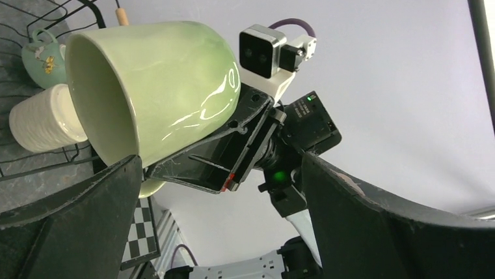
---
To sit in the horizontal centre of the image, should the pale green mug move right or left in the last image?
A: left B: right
B
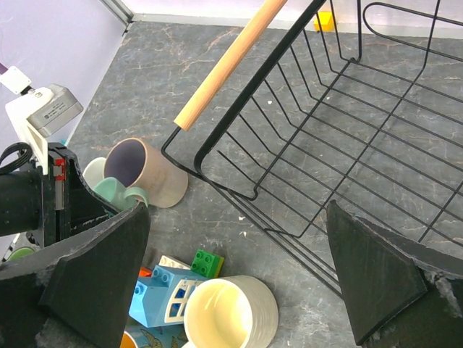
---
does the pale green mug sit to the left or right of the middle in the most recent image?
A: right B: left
B
